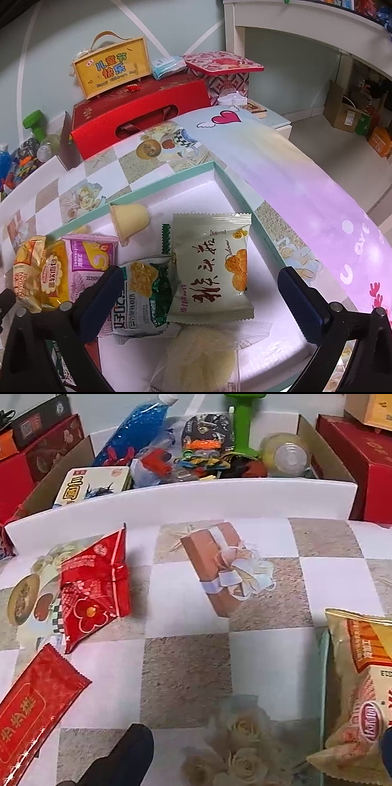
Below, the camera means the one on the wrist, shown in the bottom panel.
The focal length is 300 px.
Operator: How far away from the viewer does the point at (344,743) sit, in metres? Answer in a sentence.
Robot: From the viewpoint of this photo, the point at (344,743) is 0.10 metres away.
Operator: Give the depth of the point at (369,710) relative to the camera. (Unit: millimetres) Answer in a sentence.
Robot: Seen from the camera, the point at (369,710) lies at a depth of 102 millimetres.
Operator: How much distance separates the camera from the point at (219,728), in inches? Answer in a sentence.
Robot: The range from the camera to the point at (219,728) is 6 inches.
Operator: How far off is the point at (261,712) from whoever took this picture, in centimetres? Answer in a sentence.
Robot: Relative to the camera, the point at (261,712) sits at a depth of 16 centimetres.
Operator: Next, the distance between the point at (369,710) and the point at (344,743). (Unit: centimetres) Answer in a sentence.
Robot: The straight-line distance between the point at (369,710) and the point at (344,743) is 2 centimetres.
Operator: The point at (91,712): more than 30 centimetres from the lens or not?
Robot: No.
